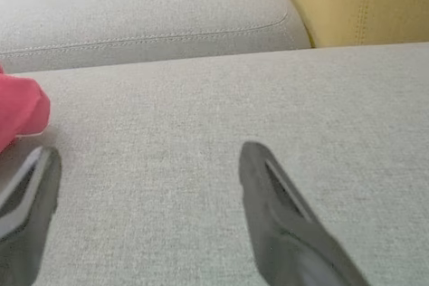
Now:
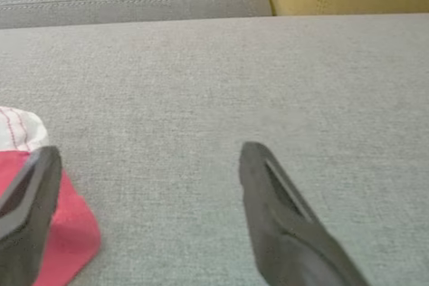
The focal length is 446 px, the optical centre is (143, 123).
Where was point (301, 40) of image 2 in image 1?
[347, 69]
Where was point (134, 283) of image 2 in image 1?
[227, 275]
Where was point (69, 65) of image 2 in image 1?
[139, 98]
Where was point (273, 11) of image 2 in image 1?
[313, 43]
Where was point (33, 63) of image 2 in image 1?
[107, 97]
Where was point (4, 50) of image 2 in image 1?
[78, 87]
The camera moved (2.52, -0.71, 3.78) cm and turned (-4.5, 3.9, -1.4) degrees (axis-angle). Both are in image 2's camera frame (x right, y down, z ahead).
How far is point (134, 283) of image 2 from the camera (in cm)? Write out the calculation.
Same point in image 1: (227, 275)
Lens distortion: small
Corrected for the turn = (227, 275) rotated by (4.5, -3.9, 1.4) degrees = (191, 237)
Parallax in x = 191 - 134 = 57 px
Pixels from centre = 191 - 143 = 48 px
Depth = (focal length * move right - pixels from centre * move ahead) / parallax = (446 * 2.52 - 48 * 3.78) / 57 = (1123.92 - 181.44) / 57 = 942.48 / 57 = 16.5 cm
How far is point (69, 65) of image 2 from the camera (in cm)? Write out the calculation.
Same point in image 1: (139, 98)
Lens distortion: small
Corrected for the turn = (139, 98) rotated by (4.5, -3.9, 1.4) degrees = (109, 62)
Parallax in x = 109 - 69 = 40 px
Pixels from centre = 109 - 143 = -34 px
Depth = (focal length * move right - pixels from centre * move ahead) / parallax = (446 * 2.52 - (-34) * 3.78) / 40 = (1123.92 - (-128.52)) / 40 = 1252.44 / 40 = 31.3 cm
